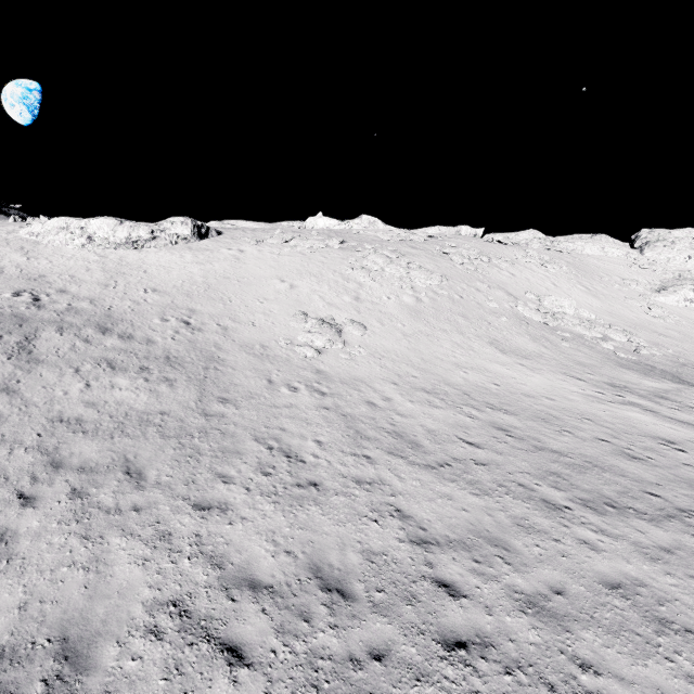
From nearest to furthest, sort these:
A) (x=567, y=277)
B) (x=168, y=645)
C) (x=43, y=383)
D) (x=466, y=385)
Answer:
(x=168, y=645)
(x=43, y=383)
(x=466, y=385)
(x=567, y=277)

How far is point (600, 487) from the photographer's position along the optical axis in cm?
1066

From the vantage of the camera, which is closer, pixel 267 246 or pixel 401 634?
pixel 401 634

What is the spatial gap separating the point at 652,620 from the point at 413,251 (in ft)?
104

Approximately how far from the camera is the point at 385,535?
8070mm

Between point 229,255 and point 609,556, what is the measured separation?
1162 inches

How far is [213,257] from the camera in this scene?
94.1 ft

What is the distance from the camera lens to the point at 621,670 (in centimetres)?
588

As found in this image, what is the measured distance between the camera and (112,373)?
43.3ft

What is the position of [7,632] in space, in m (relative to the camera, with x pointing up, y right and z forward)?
(-4.42, -5.26, 5.37)

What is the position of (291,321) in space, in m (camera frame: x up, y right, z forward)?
(1.47, -3.22, 20.03)

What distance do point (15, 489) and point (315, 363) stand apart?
10.8 metres

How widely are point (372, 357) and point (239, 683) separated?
1395cm

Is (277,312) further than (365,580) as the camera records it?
Yes

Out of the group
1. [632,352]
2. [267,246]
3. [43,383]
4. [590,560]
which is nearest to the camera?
[590,560]

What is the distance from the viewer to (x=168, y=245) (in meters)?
30.6

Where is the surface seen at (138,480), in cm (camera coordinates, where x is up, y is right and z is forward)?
(-333, -518, 862)

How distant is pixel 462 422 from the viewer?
13.6 metres

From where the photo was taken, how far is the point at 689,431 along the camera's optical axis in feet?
48.9

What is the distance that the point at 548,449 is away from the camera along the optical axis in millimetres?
12391

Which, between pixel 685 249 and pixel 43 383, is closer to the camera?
pixel 43 383

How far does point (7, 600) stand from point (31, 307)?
52.5 feet

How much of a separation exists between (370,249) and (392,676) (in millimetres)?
29823
